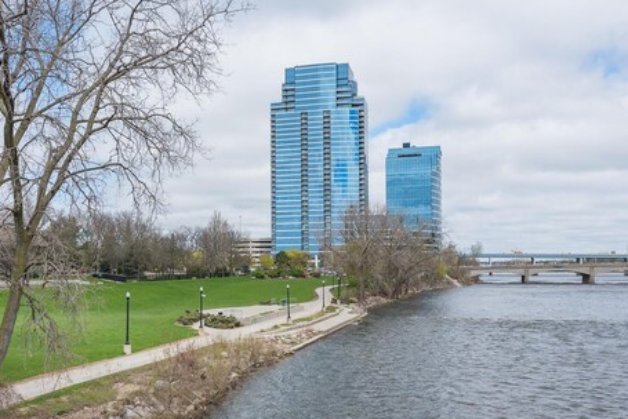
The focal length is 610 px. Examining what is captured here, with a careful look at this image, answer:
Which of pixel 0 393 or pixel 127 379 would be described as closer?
pixel 0 393

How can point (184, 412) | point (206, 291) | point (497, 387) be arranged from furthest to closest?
point (206, 291) > point (497, 387) > point (184, 412)

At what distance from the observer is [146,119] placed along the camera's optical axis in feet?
40.5

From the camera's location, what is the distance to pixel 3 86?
36.0 ft

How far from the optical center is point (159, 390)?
18.2m

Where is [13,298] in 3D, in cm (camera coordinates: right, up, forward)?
(-611, -181, 1197)

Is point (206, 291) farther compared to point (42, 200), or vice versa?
point (206, 291)

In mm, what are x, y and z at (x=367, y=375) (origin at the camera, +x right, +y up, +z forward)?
(2206, -6894, 25355)

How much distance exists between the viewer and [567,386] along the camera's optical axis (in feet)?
77.1

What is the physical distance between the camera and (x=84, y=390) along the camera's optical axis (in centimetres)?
1700

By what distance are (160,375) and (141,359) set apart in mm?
3312

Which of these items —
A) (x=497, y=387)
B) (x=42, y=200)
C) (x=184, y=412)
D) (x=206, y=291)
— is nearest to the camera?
(x=42, y=200)

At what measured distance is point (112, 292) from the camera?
167ft

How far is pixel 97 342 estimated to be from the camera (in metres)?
25.2

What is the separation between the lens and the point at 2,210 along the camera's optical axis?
11.5 metres

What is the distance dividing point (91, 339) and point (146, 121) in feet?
54.1

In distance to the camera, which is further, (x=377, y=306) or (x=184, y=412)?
(x=377, y=306)

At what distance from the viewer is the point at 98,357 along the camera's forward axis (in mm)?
22110

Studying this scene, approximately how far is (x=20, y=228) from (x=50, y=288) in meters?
1.60

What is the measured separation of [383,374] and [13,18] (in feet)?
66.0

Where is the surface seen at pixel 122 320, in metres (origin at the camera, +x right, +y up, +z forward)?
(-11.25, -6.51, 34.94)

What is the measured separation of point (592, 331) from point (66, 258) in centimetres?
3900

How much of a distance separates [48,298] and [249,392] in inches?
408
